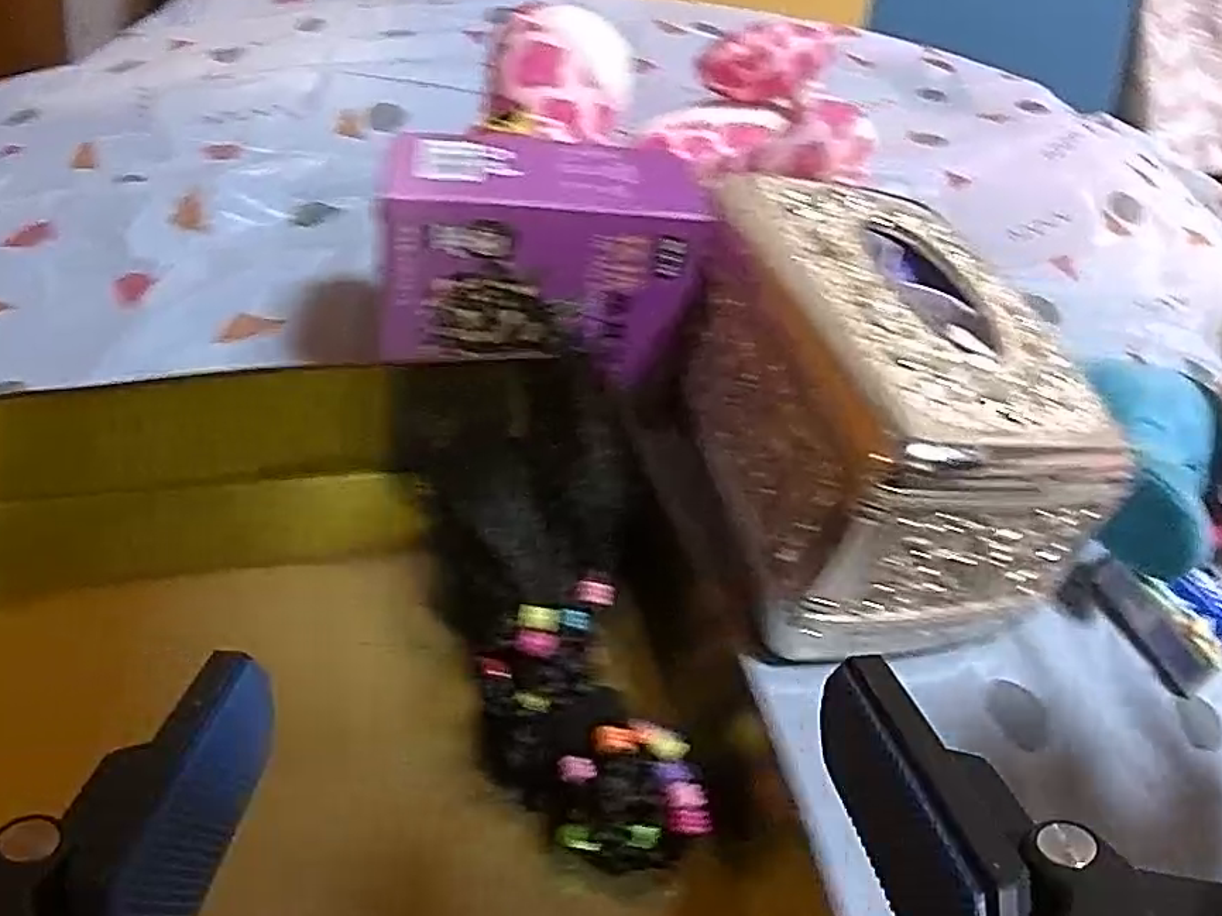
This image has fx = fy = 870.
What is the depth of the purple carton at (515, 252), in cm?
30.9
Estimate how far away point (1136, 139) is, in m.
0.79
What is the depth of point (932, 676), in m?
0.28
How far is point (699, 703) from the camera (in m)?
0.23
